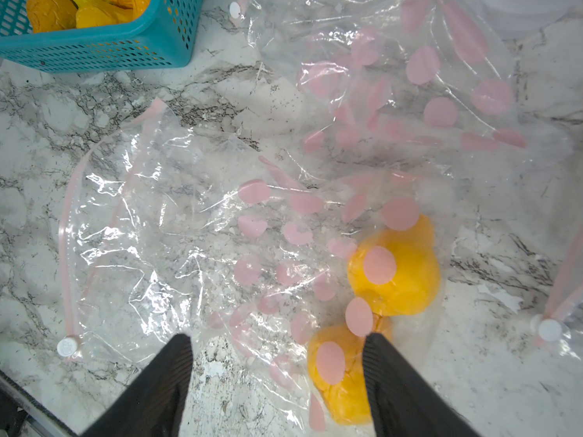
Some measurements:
If a person described the yellow pear seen at [397, 267] as being to the left of the slider seen at [67, 346] here, did they make an error? Yes.
In which direction, rightward or leftward from the camera, would a sideways sweep of the slider seen at [67, 346] bring it into contact with the yellow pear seen at [397, 267]? Rightward.
